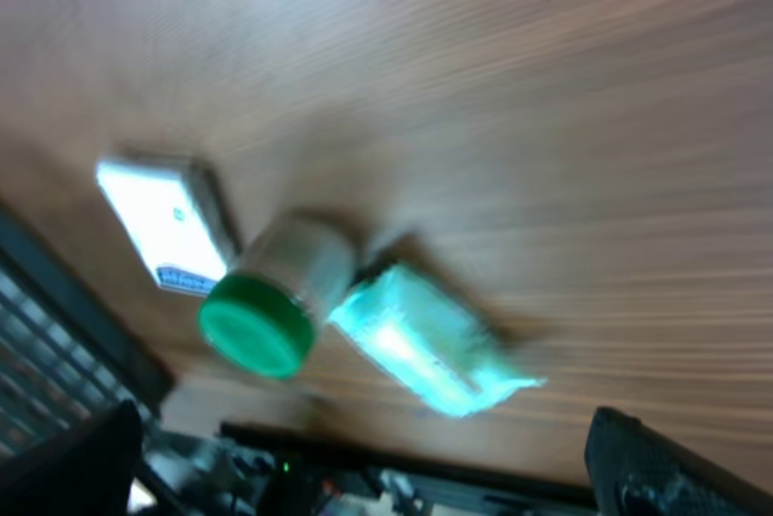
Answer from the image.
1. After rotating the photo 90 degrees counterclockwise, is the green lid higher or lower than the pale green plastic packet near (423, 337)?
Lower.
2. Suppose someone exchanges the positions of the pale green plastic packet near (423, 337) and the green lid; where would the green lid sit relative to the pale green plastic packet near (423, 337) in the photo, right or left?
Right.
